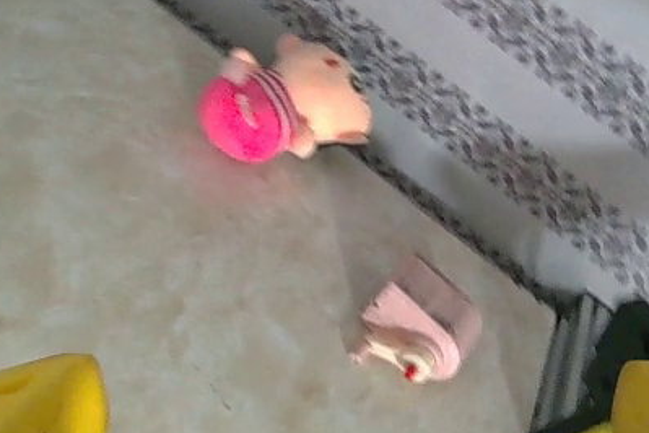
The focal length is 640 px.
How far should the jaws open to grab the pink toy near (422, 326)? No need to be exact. 8 centimetres.
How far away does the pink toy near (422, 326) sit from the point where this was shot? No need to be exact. 50 centimetres.
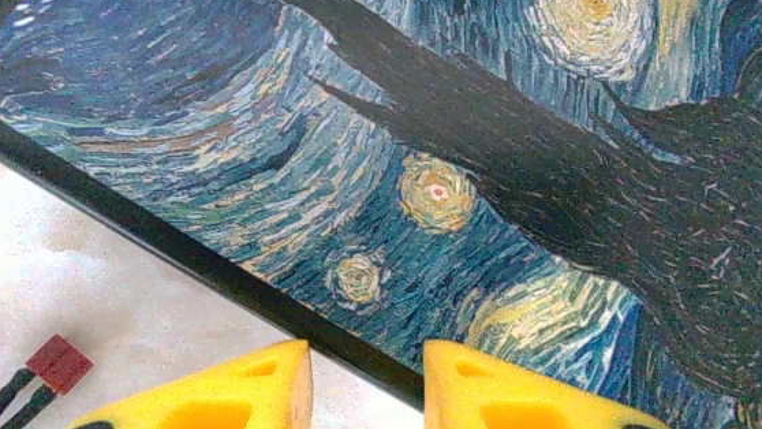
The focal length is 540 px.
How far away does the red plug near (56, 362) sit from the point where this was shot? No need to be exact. 15 centimetres.
